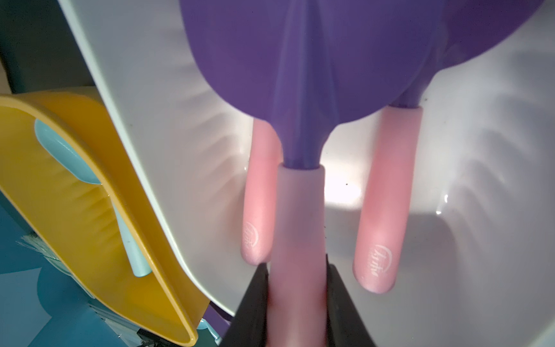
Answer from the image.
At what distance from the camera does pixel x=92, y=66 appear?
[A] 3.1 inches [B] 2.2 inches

A

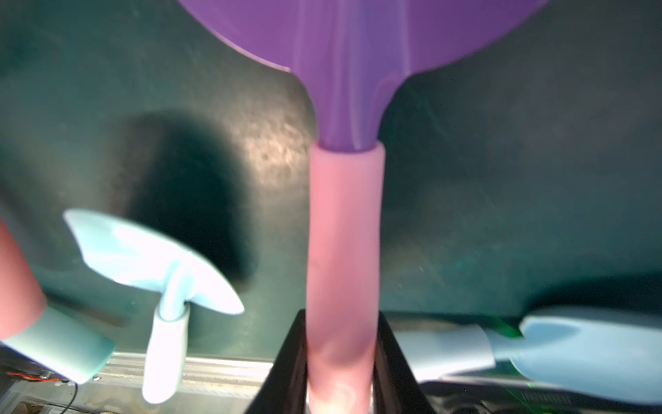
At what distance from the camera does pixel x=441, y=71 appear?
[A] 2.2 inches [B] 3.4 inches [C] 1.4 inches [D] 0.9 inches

A

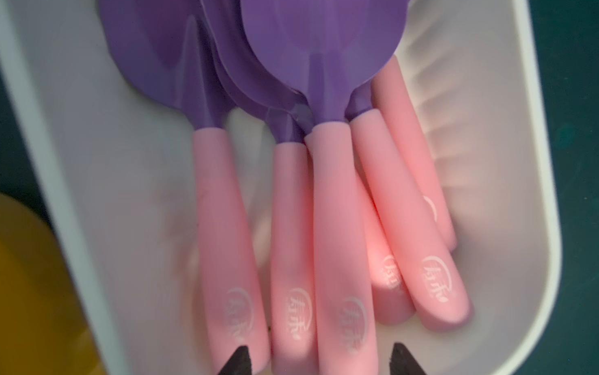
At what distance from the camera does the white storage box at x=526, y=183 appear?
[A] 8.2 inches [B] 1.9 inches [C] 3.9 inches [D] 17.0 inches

C

